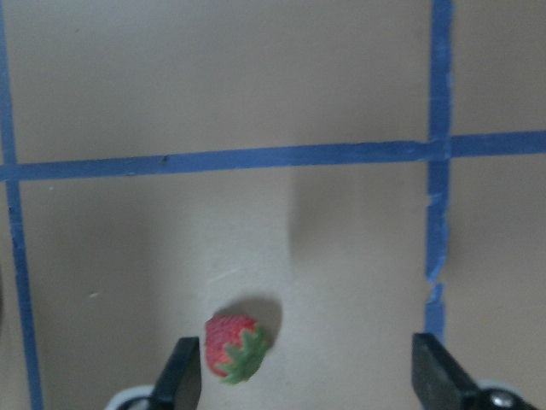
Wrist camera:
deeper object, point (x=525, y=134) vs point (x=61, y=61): point (x=61, y=61)
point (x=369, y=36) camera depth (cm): 18.1
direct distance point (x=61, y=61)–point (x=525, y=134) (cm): 23.6
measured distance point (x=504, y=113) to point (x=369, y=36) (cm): 6.9
